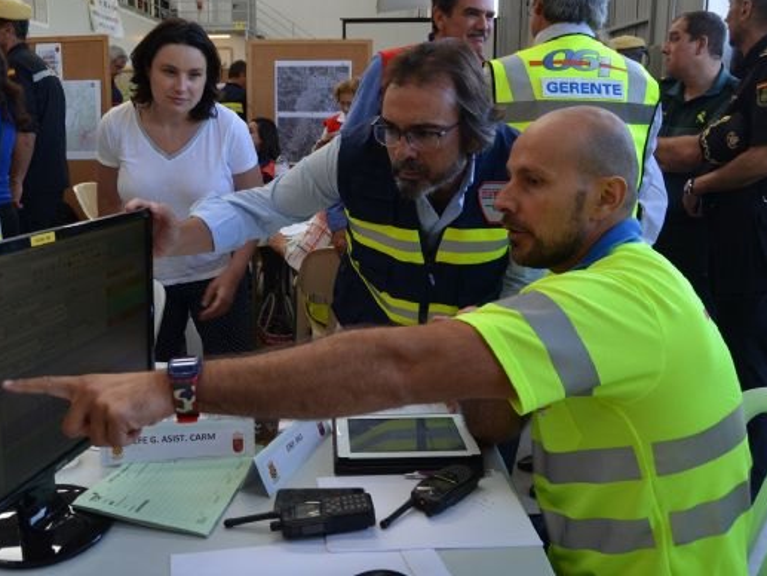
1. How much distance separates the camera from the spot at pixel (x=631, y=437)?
1.51 m
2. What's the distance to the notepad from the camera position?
1.68 m
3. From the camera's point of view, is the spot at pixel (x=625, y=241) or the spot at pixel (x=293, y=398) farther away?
the spot at pixel (x=625, y=241)
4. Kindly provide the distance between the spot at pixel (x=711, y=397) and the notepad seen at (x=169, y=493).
0.81 m
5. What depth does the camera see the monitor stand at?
1.55 m
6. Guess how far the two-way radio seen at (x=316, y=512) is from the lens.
1.59 m
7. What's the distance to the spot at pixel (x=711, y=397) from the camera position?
1.53 m
